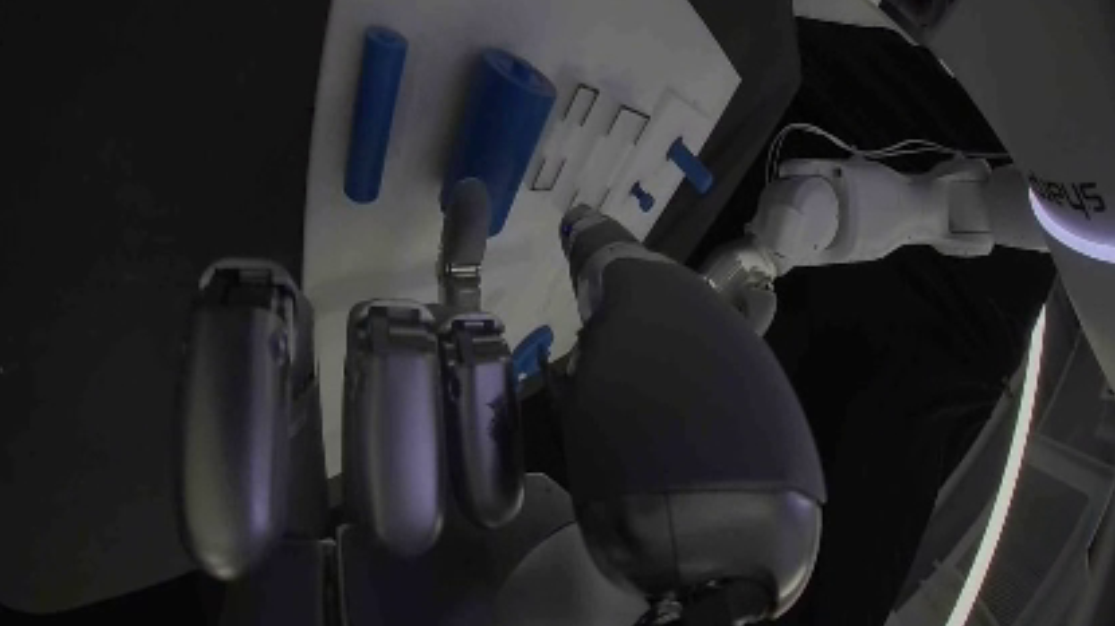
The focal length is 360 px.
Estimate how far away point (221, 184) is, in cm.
10.1
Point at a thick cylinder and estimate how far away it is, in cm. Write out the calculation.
Pixel: (509, 132)
Edge pixels: (456, 126), (531, 156)
Size in pixels = √((531 - 456)² + (156 - 126)²) = 81 px
Real size ≈ 3.1 cm
Distance from the camera = focal length · real size / size in pixels = 360 · 3.1 / 81 = 13.8 cm
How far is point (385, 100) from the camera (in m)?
0.106
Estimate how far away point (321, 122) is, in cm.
11.1
